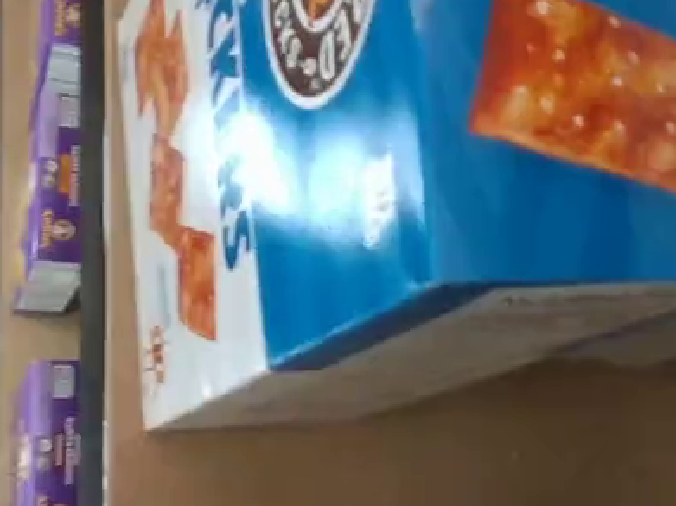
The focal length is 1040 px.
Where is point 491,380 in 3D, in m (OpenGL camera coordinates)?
(0.056, -0.047, -0.378)

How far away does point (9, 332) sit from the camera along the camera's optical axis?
96.0 cm

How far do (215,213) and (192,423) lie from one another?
0.087m

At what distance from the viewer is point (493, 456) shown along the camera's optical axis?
14.58 inches

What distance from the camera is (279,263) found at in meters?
0.204

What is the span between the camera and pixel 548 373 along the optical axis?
0.387 metres

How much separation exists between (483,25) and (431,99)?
13mm

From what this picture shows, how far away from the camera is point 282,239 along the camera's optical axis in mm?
202

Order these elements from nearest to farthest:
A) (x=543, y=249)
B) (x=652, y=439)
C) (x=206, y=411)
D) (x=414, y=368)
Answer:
(x=543, y=249), (x=414, y=368), (x=206, y=411), (x=652, y=439)

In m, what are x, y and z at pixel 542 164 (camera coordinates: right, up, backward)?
(0.028, 0.012, -0.146)

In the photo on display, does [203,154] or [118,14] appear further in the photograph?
[118,14]

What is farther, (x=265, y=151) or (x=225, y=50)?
(x=225, y=50)

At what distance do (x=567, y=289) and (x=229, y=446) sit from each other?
208 mm

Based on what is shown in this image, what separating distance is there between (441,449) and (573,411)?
0.185 feet

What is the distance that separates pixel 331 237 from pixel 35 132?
71.7 centimetres

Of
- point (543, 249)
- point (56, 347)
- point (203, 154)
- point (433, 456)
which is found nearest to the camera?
point (543, 249)

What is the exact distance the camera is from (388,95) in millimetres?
159

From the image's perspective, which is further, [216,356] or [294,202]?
[216,356]

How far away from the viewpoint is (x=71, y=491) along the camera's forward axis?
749 millimetres

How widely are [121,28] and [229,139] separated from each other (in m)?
0.140

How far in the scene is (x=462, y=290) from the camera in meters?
0.146

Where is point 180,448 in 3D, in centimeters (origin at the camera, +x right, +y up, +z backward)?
(-5.1, -6.3, -33.2)

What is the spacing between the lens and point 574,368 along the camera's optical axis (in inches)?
15.42
